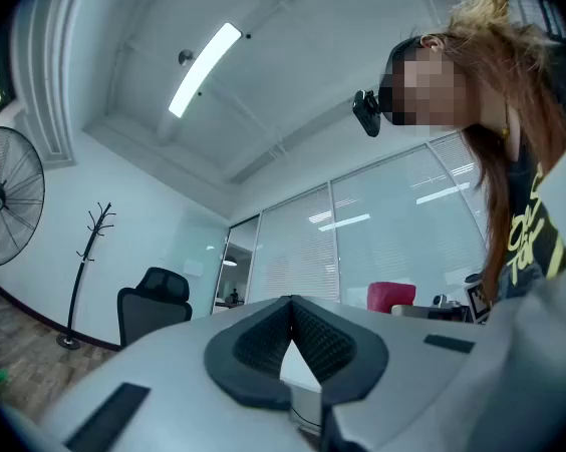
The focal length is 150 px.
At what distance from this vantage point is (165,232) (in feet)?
6.265

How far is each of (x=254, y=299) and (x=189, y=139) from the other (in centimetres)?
287.6

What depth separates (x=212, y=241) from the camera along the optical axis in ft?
8.099

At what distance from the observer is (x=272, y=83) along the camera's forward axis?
153.5 centimetres

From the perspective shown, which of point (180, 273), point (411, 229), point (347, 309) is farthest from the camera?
point (180, 273)

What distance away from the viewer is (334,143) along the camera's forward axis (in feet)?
6.048

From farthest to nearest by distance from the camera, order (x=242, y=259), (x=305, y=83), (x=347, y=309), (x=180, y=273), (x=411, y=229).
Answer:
1. (x=242, y=259)
2. (x=180, y=273)
3. (x=305, y=83)
4. (x=411, y=229)
5. (x=347, y=309)

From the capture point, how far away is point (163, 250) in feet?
6.005

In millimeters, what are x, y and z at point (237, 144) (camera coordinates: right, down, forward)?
(-828, -1456, 2449)

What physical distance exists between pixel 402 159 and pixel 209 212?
9.500ft

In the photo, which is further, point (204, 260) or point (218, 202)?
point (218, 202)

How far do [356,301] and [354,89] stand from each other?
2.384 m

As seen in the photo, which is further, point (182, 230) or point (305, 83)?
point (182, 230)

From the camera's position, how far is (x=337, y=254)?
1252 mm

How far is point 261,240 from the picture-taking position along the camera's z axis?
78.35 inches

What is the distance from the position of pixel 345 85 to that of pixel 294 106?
0.765m

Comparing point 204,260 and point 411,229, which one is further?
point 204,260

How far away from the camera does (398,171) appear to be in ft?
3.738

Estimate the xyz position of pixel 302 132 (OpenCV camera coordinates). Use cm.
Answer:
(32.2, -155.2, 224.3)

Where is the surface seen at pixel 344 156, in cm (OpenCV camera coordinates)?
(74.5, -83.3, 163.9)

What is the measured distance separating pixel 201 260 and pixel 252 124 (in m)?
2.312

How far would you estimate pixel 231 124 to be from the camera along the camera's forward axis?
82.32 inches

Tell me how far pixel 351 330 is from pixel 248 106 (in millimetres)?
2589
